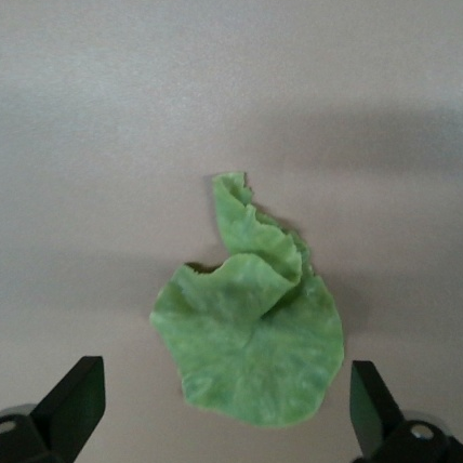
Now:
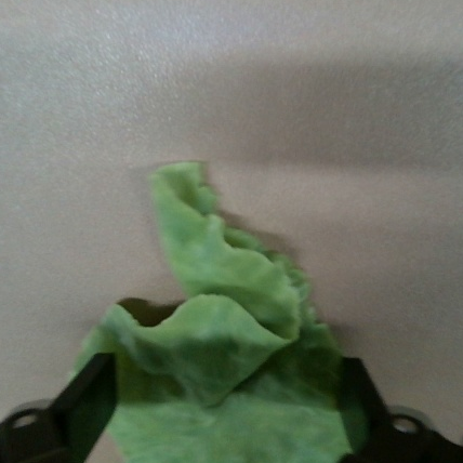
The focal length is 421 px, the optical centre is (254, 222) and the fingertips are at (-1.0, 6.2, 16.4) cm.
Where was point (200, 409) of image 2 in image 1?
[237, 334]
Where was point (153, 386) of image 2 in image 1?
[206, 319]
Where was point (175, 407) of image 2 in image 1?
[221, 333]
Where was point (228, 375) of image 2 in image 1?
[256, 308]
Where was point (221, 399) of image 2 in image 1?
[251, 324]
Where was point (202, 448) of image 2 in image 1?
[238, 364]
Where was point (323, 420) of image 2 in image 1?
[320, 341]
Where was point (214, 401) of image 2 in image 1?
[247, 328]
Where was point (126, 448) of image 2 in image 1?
[183, 368]
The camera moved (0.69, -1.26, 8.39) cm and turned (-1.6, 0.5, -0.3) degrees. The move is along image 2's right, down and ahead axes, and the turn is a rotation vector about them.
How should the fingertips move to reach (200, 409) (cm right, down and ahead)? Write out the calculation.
In image 1: (237, 334)
Lens distortion: small
Without the rotation = (237, 334) rotated by (1.6, -0.5, 0.3) degrees = (233, 321)
Disparity in y = 321 - 409 = -88 px
Pixels from centre = 321 - 222 = 99 px
Depth = (focal length * move down - pixels from centre * move ahead) / disparity = (421 * (-1.26) - 99 * 8.39) / (-88) = (-530.46 - 830.61) / (-88) = -1361.07 / (-88) = 15.5 cm
Right of the camera = (x - centre x) * depth / focal length = (200 - 254) * 15.5 / 421 = -2.0 cm
Down from the camera = (y - centre y) * depth / focal length = (409 - 222) * 15.5 / 421 = 6.9 cm
Offset = (right, down, depth) - fingertips = (-2.0, 6.9, 15.5) - (-1.0, 6.2, 16.4) = (-1.0, 0.7, -0.9) cm
Between the fingers? yes
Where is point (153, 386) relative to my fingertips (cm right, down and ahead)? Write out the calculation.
In image 1: (206, 319)
Lens distortion: small
Without the rotation = (206, 319) rotated by (1.6, -0.5, 0.3) degrees = (202, 307)
Disparity in y = 307 - 386 = -79 px
Pixels from centre = 307 - 222 = 85 px
Depth = (focal length * move down - pixels from centre * move ahead) / disparity = (421 * (-1.26) - 85 * 8.39) / (-79) = (-530.46 - 713.15) / (-79) = -1243.61 / (-79) = 15.7 cm
Right of the camera = (x - centre x) * depth / focal length = (153 - 254) * 15.7 / 421 = -3.8 cm
Down from the camera = (y - centre y) * depth / focal length = (386 - 222) * 15.7 / 421 = 6.1 cm
Offset = (right, down, depth) - fingertips = (-3.8, 6.1, 15.7) - (-1.0, 6.2, 16.4) = (-2.8, -0.1, -0.7) cm
Between the fingers? maybe
